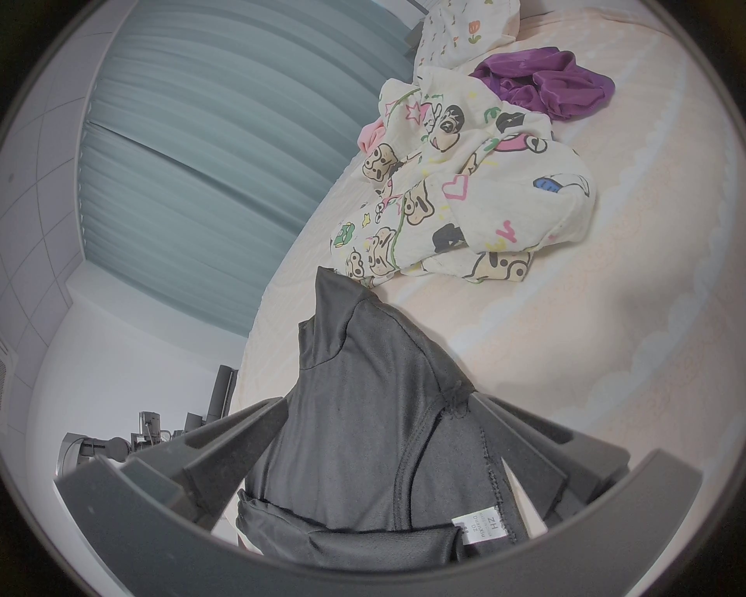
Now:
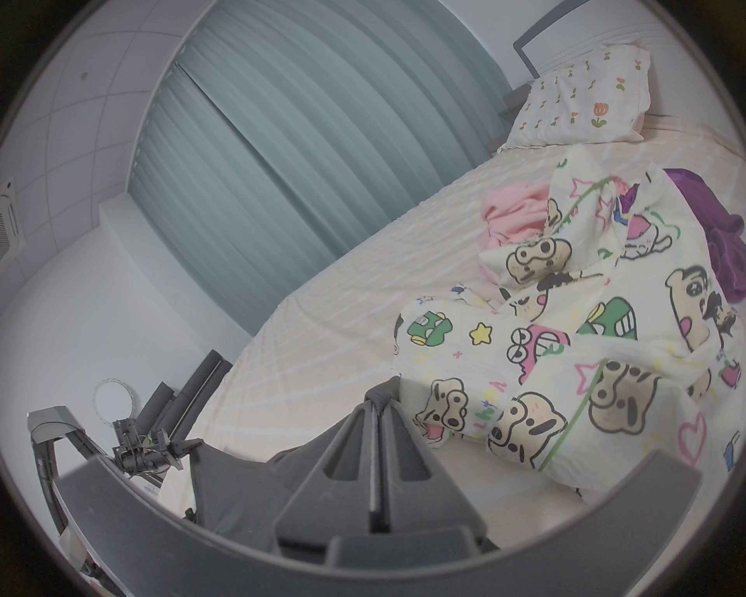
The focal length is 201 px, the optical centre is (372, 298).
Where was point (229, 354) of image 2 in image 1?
[235, 363]
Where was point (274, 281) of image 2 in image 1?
[251, 278]
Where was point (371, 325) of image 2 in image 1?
[325, 262]
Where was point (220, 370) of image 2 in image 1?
[233, 380]
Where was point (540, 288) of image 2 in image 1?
[389, 178]
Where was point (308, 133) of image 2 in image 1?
[232, 133]
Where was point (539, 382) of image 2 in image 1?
[383, 222]
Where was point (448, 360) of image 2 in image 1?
[352, 243]
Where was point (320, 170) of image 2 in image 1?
[254, 161]
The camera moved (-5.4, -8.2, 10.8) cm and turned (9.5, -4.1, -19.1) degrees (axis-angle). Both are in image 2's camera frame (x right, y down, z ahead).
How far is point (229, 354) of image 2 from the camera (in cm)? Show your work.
In image 1: (235, 363)
Lens distortion: too large to triangulate
Depth by eye ≈ 201.4 cm
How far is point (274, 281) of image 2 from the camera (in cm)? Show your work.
In image 1: (251, 278)
Lens distortion: too large to triangulate
Depth by eye ≈ 174.9 cm
